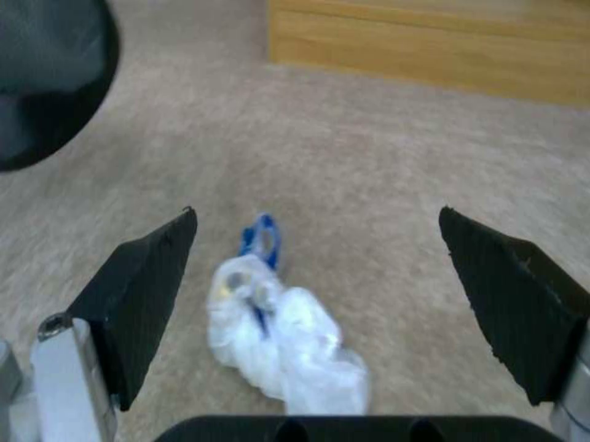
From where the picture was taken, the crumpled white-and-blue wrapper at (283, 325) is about 19.5cm away.
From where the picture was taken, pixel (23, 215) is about 31.1cm away.
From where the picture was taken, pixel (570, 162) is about 37.6cm away.
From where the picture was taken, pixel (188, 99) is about 46.3cm away.
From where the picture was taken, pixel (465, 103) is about 46.6cm away.
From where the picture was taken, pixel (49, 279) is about 26.6cm away.
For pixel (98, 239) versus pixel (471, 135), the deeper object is pixel (471, 135).
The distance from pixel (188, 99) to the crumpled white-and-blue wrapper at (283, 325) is 36.6cm.
